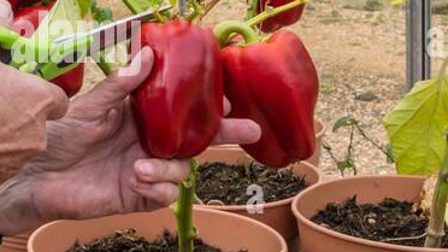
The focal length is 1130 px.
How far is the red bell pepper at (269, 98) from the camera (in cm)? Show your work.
Edge pixels: (277, 30), (277, 169)
Real size: about 11.9 cm
Size in the image = 169 - 30 = 139 px
Depth = focal length * real size / size in the image = 1130 * 11.9 / 139 = 96.7 cm
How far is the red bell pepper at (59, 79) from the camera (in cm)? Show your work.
Edge pixels: (28, 7), (72, 97)
Real size: about 9.3 cm
Size in the image = sqrt((72 - 28)^2 + (97 - 7)^2) = 100 px
Depth = focal length * real size / size in the image = 1130 * 9.3 / 100 = 105.1 cm
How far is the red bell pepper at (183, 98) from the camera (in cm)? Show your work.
Edge pixels: (178, 18), (178, 161)
Real size: about 11.6 cm
Size in the image = 161 - 18 = 143 px
Depth = focal length * real size / size in the image = 1130 * 11.6 / 143 = 91.7 cm
